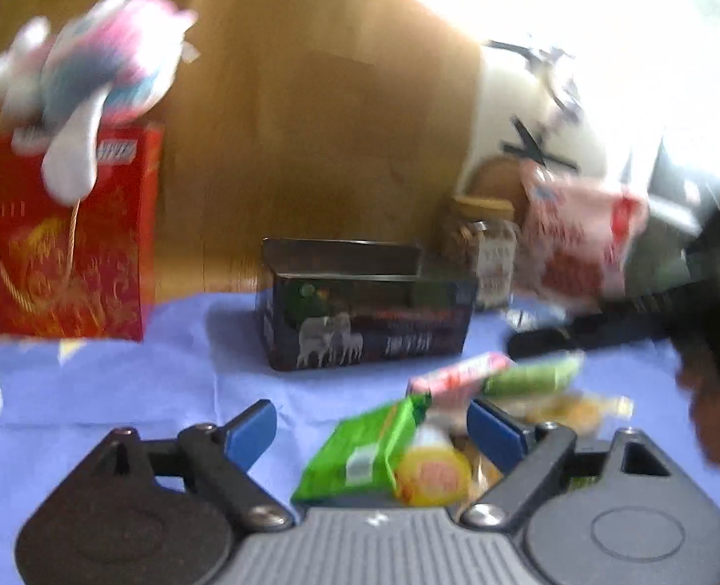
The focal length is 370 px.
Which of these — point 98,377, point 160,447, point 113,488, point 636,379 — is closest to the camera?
point 113,488

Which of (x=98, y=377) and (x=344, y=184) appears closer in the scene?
(x=98, y=377)

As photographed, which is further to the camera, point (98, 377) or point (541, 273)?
point (541, 273)

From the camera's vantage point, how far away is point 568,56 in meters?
0.45

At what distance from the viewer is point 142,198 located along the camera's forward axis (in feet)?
0.89

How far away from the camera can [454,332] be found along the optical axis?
0.36m

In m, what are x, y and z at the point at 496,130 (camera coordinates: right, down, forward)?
(0.211, -0.259, 0.514)

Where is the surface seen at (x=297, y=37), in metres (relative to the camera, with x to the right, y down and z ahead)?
(-0.076, -0.298, 0.349)

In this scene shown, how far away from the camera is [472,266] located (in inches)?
18.67

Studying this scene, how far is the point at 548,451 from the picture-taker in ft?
0.25

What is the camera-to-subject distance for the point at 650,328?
0.15 m

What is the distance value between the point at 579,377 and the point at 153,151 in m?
0.49

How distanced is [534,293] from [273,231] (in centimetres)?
42.1

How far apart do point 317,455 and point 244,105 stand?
1.212 ft

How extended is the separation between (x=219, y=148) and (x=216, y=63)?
0.10m

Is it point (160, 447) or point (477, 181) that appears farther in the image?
point (477, 181)

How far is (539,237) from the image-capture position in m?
0.54

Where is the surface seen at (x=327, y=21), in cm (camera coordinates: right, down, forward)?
(-4.2, -32.3, 35.0)

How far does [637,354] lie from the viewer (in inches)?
16.72

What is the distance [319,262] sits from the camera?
0.39 meters

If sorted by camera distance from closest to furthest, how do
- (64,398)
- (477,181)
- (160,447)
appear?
(160,447), (64,398), (477,181)

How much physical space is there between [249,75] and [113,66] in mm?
188

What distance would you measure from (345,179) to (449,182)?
0.532ft
